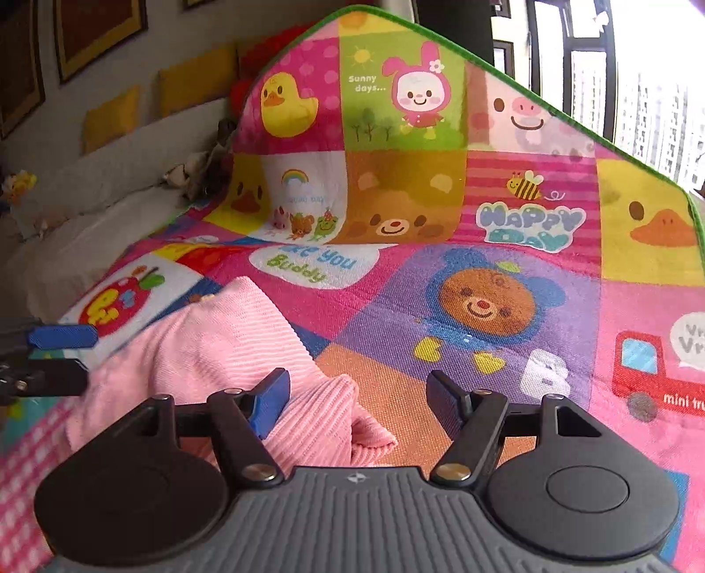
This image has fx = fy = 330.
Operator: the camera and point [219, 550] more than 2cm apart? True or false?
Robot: True.
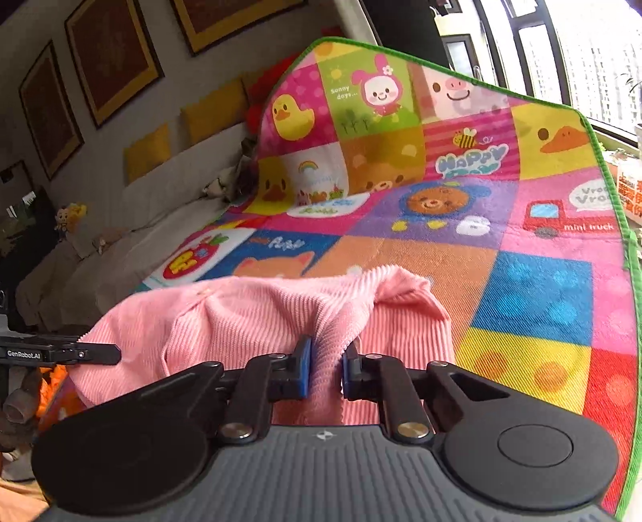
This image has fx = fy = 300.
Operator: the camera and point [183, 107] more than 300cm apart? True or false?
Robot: False.
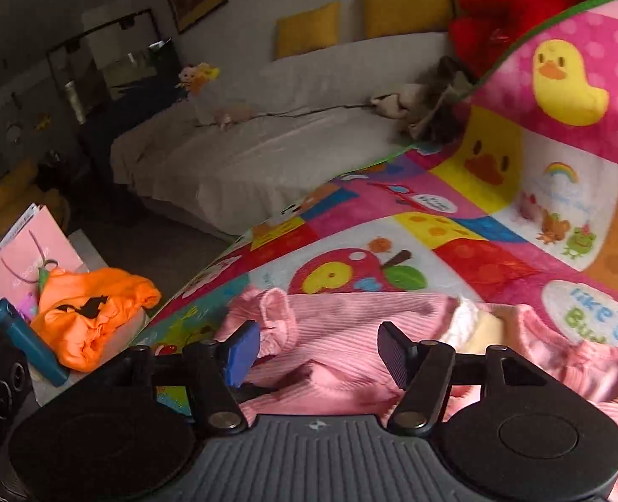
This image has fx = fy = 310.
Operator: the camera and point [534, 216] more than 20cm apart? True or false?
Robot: True.
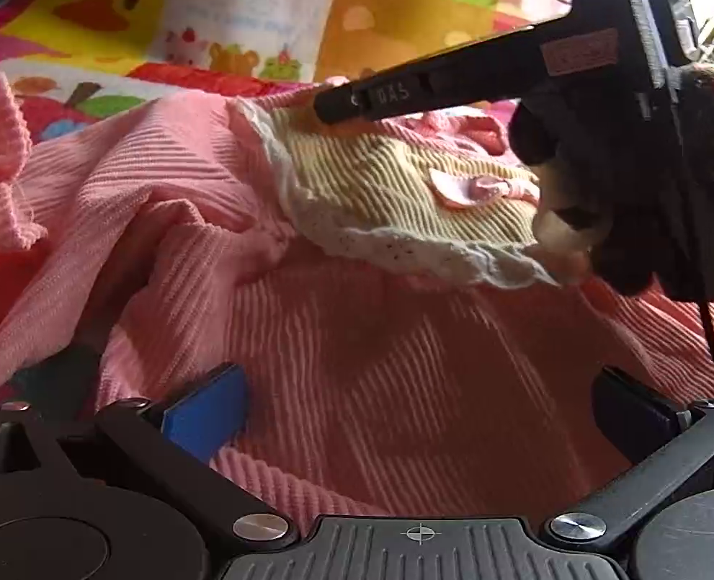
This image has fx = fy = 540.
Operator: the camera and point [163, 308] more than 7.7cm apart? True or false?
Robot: True.
